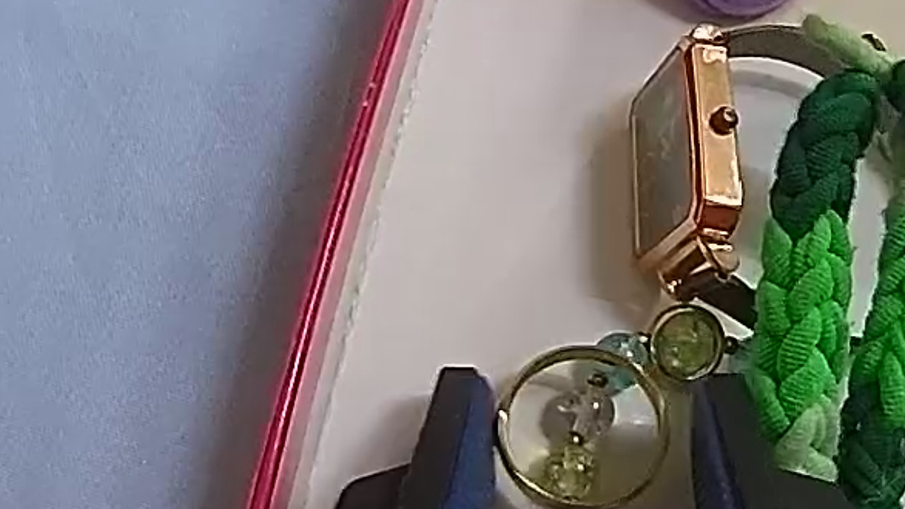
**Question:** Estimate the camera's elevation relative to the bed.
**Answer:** 133 millimetres

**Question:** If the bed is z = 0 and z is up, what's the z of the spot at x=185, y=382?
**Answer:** 0 millimetres

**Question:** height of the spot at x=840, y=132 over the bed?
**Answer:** 25 millimetres

